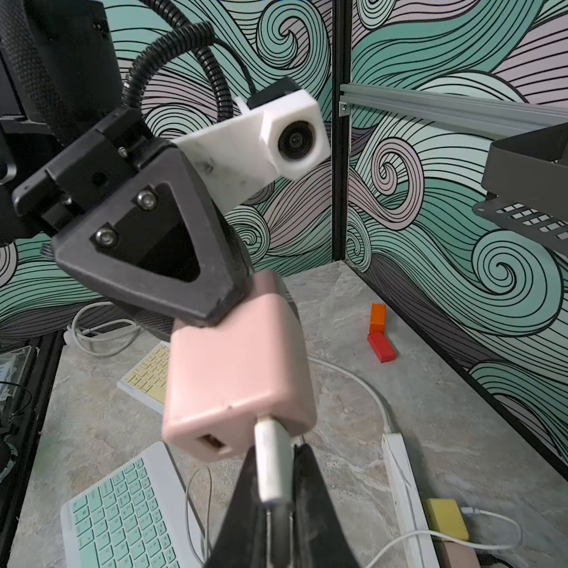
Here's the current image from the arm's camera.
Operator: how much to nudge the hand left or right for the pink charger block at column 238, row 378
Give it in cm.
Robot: 1.0 centimetres to the left
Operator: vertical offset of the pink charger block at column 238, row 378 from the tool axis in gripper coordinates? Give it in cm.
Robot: 2.4 centimetres up
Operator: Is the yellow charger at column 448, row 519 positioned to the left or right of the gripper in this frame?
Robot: right
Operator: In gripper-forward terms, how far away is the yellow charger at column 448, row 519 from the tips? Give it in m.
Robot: 0.159 metres
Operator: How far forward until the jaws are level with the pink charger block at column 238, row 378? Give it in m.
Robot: 0.007 metres
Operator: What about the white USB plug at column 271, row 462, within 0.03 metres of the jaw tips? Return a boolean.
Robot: true
